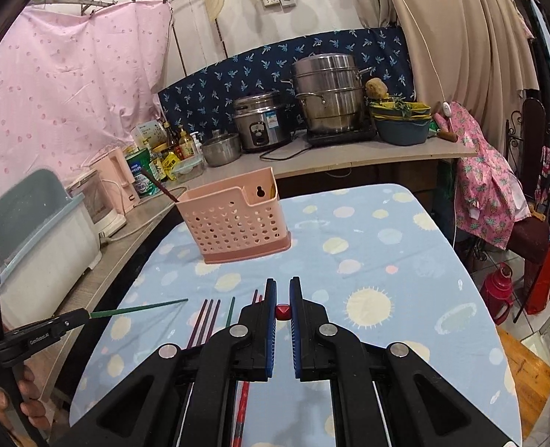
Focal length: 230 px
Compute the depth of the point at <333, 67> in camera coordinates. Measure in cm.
66.8 cm.
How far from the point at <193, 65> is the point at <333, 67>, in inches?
36.5 in.
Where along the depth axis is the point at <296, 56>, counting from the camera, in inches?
37.1 in.
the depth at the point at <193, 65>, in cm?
110.0 cm.
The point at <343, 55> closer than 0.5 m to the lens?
No.
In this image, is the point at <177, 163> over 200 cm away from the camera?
No.
